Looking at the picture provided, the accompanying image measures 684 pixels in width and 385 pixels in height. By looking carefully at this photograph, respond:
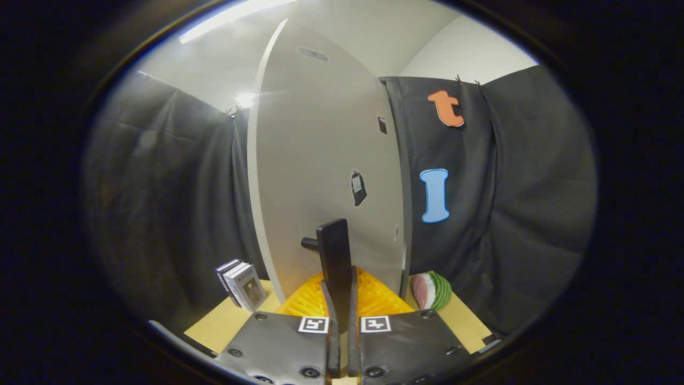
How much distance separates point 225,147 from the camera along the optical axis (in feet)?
2.698

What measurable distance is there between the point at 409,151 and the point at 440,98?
0.405 meters

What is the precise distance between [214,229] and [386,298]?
0.972 metres

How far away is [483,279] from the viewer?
0.753 metres

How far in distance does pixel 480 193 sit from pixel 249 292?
1.232 metres

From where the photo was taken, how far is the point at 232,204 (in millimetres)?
881

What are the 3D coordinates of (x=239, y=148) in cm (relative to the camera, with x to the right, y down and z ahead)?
(-62.3, -33.9, 83.7)

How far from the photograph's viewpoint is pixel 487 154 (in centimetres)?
67.2

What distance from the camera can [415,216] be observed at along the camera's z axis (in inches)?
32.54

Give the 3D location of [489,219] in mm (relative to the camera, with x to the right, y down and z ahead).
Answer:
(822, 133, 758)

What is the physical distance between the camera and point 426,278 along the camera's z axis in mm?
553

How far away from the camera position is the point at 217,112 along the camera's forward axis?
0.714 m

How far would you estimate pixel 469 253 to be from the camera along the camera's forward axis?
2.661 ft

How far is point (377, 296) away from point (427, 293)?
1.943 ft

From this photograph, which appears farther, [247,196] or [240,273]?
[247,196]

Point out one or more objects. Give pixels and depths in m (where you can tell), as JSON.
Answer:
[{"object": "cabinet door", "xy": [321, 160]}, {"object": "watermelon slice toy", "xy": [433, 290], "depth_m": 0.497}, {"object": "wooden table", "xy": [224, 324]}, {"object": "dark door handle", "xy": [334, 256]}, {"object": "ceiling light strip", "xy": [235, 16]}]
